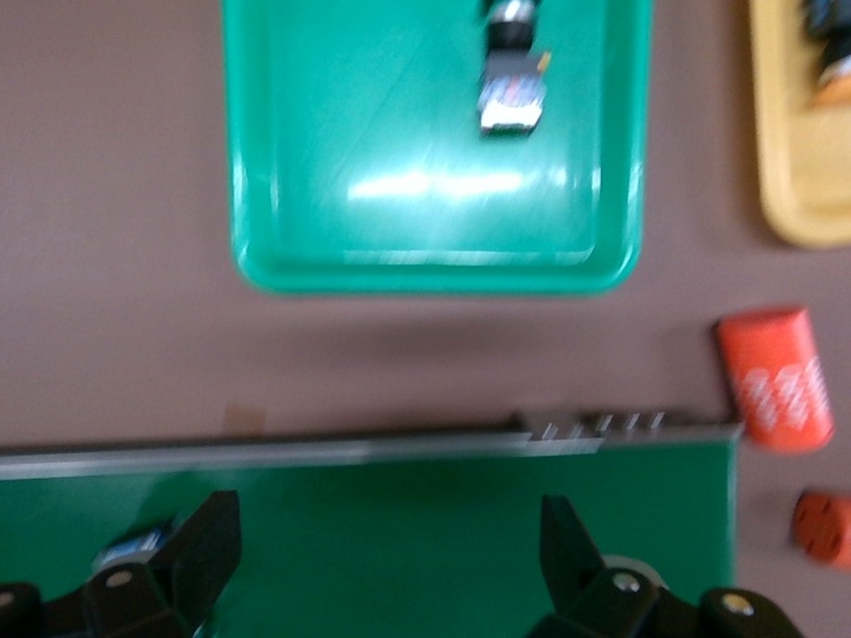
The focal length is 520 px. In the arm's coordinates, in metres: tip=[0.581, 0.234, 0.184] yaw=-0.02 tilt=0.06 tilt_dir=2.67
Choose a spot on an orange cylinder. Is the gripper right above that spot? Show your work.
Orange cylinder: pixel (769, 351)
Spot straight below the gripper: (426, 384)
Offset right in the picture ≈ 0.208 m
Offset up in the picture ≈ 0.026 m
Picture right, in the arm's axes = (cos(yaw), sin(yaw)) = (cos(-0.02), sin(-0.02)) = (1.000, -0.020)
Picture up, in the arm's axes = (-sin(yaw), cos(yaw)) = (0.020, 1.000)
Move = offset right * picture right + offset up * picture up = 0.208 * (1.000, -0.020) + 0.026 * (0.020, 1.000) = (0.209, 0.022) m
New position = tip + move = (0.581, 0.234) + (0.209, 0.022) = (0.790, 0.256) m
Length of the move = sqrt(0.209^2 + 0.022^2) = 0.210 m
Lined up (within 0.02 m)? 0.210 >= 0.02, so no
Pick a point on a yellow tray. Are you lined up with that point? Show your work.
Yellow tray: pixel (805, 138)
Spot straight below the gripper: (426, 384)
Offset right in the picture ≈ 0.239 m
Offset up in the picture ≈ 0.156 m
Picture right, in the arm's axes = (cos(yaw), sin(yaw)) = (cos(-0.02), sin(-0.02)) = (1.000, -0.020)
Picture up, in the arm's axes = (-sin(yaw), cos(yaw)) = (0.020, 1.000)
Move = offset right * picture right + offset up * picture up = 0.239 * (1.000, -0.020) + 0.156 * (0.020, 1.000) = (0.242, 0.151) m
New position = tip + move = (0.581, 0.234) + (0.242, 0.151) = (0.823, 0.385) m
Length of the move = sqrt(0.242^2 + 0.151^2) = 0.285 m
Lined up (within 0.02 m)? 0.285 >= 0.02, so no
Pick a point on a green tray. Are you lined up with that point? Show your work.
Green tray: pixel (370, 186)
Spot straight below the gripper: (426, 384)
Offset right in the picture ≈ -0.035 m
Offset up in the picture ≈ 0.132 m
Picture right, in the arm's axes = (cos(yaw), sin(yaw)) = (cos(-0.02), sin(-0.02)) = (1.000, -0.020)
Picture up, in the arm's axes = (-sin(yaw), cos(yaw)) = (0.020, 1.000)
Move = offset right * picture right + offset up * picture up = -0.035 * (1.000, -0.020) + 0.132 * (0.020, 1.000) = (-0.032, 0.133) m
New position = tip + move = (0.581, 0.234) + (-0.032, 0.133) = (0.549, 0.367) m
Length of the move = sqrt((-0.032)^2 + 0.133^2) = 0.137 m
Lined up (within 0.02 m)? 0.137 >= 0.02, so no
